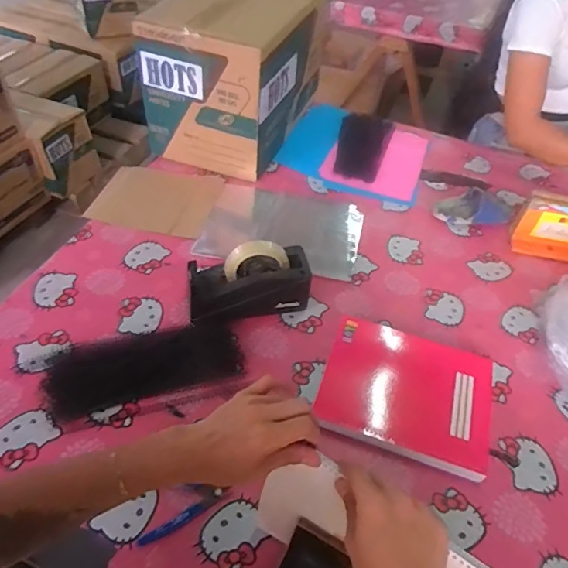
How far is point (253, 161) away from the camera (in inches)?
42.50

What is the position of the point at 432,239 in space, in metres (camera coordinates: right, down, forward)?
(0.318, -0.095, 1.029)

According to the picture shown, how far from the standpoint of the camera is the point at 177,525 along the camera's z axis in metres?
0.60

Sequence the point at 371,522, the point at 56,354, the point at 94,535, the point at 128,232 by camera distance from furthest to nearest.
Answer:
the point at 128,232 > the point at 56,354 > the point at 94,535 > the point at 371,522

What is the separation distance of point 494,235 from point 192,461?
0.84m

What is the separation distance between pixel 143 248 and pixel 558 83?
1.05m

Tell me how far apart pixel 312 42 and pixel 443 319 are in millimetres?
762

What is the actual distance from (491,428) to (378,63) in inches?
93.81

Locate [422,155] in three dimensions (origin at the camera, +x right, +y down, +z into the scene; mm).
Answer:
(361, -335, 1253)

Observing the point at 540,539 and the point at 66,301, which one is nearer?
the point at 540,539

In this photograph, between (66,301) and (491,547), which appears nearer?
(491,547)

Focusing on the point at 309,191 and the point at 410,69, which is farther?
the point at 410,69

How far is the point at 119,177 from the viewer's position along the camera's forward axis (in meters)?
1.09

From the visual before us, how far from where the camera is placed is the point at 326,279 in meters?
0.91

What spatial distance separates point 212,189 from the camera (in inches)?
42.67

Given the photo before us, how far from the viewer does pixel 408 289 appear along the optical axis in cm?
92.5

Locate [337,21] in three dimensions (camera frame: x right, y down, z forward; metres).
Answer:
(0.246, -1.202, 2.208)

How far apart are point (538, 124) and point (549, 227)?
35.4cm

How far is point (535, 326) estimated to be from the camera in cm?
87.7

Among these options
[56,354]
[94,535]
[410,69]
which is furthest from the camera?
[410,69]

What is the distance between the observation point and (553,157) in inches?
47.49

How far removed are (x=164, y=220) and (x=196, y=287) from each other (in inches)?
11.76

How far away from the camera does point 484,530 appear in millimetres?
634
